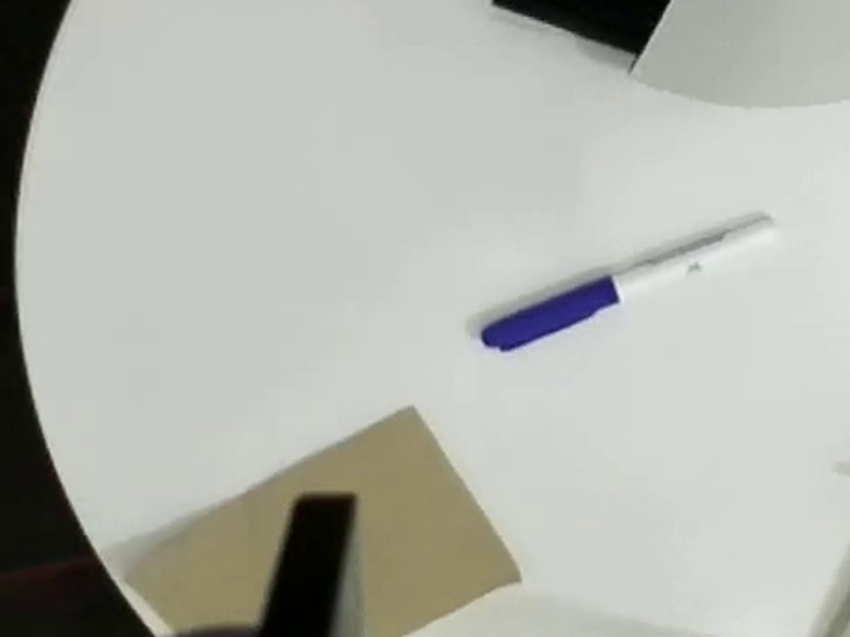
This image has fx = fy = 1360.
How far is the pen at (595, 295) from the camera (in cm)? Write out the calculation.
Real size ~ 13.7 cm
Opposite edges: (484, 342), (775, 222)
Size in the image = sqrt((775 - 484)**2 + (342 - 222)**2) = 315 px
Depth = focal length * real size / size in the image = 1360 * 13.7 / 315 = 59.1 cm
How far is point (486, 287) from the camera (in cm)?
60.3
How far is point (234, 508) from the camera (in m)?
0.638
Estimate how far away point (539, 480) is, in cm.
64.5
